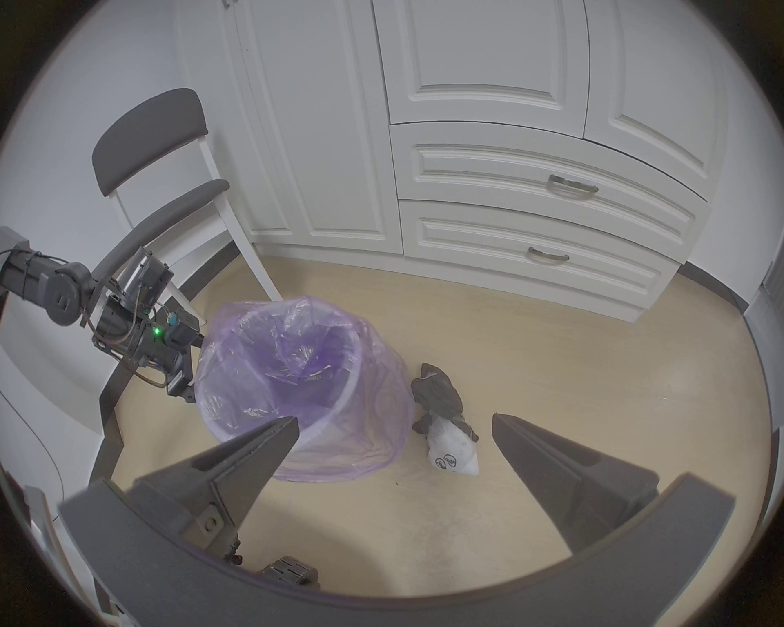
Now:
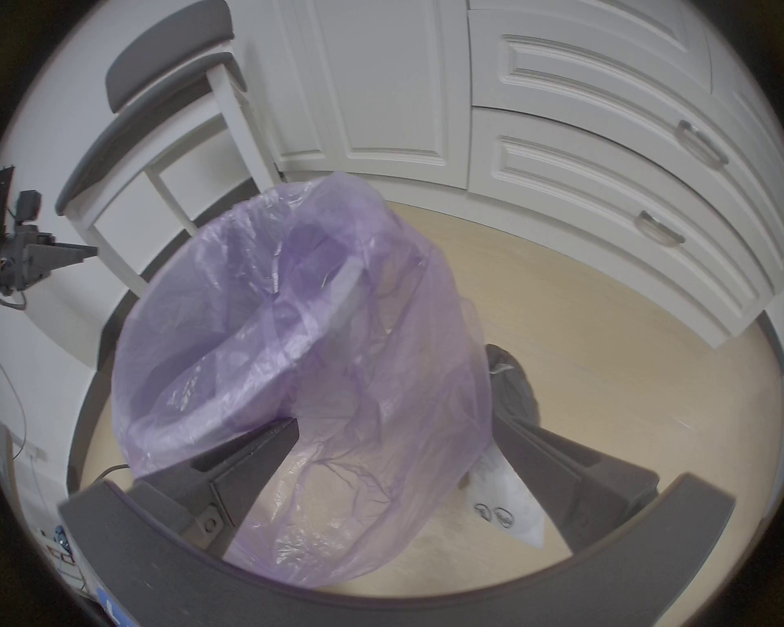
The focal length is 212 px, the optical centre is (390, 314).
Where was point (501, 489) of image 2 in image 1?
[444, 443]
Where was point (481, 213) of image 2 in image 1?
[417, 269]
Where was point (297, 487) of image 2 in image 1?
[320, 483]
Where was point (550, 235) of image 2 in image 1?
[468, 276]
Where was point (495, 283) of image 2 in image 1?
[430, 320]
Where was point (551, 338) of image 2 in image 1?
[473, 350]
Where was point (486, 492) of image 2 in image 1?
[438, 449]
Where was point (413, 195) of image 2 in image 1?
[366, 260]
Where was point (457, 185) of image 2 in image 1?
[396, 252]
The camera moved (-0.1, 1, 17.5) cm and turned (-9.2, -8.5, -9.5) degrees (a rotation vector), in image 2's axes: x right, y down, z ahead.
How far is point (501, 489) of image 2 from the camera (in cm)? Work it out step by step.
In image 1: (444, 443)
Lens distortion: too large to triangulate
Depth by eye ≈ 15.2 cm
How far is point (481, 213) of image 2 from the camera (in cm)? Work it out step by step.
In image 1: (417, 269)
Lens distortion: too large to triangulate
Depth by eye ≈ 45.0 cm
